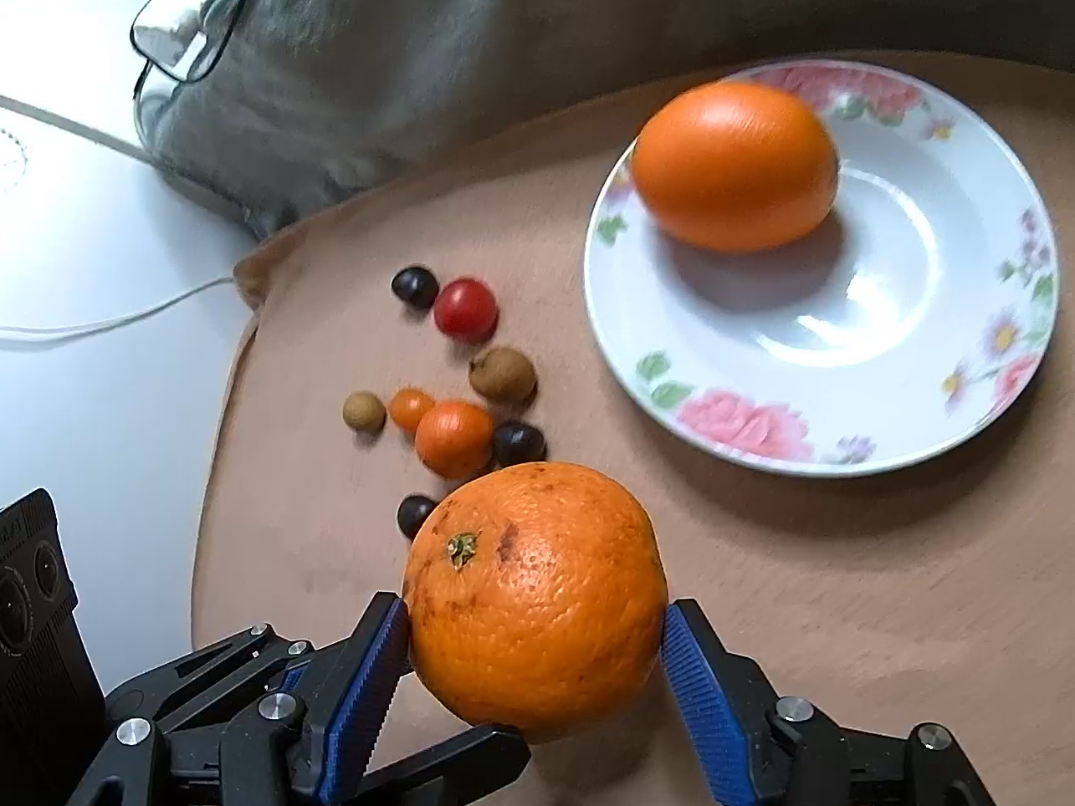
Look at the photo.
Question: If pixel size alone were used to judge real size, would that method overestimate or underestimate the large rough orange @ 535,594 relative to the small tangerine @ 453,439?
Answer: overestimate

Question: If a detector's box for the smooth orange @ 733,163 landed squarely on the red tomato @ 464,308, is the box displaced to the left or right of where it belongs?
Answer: left

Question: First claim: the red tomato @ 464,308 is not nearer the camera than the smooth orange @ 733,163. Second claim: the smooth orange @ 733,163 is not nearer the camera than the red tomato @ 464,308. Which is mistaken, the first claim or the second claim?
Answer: the second claim

